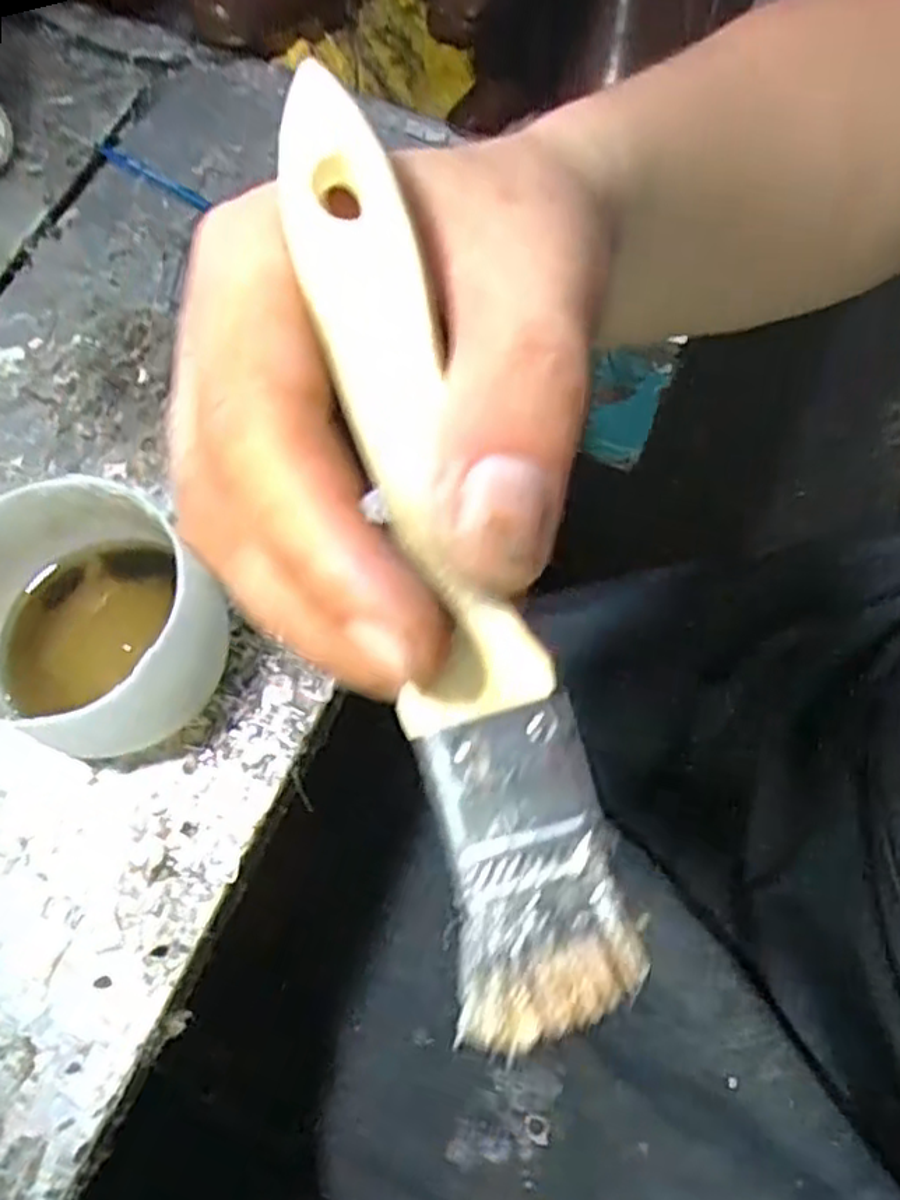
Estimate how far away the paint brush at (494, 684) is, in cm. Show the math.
Edges: (318, 62), (532, 1050)
Actual size parallel to the image plane ≈ 15.6 cm
Size in the image = sqrt((532 - 318)^2 + (1050 - 62)^2) = 1011 px
Focal length ≈ 860 px
Depth = focal length * actual size / size in the image = 860 * 15.6 / 1011 = 13.3 cm
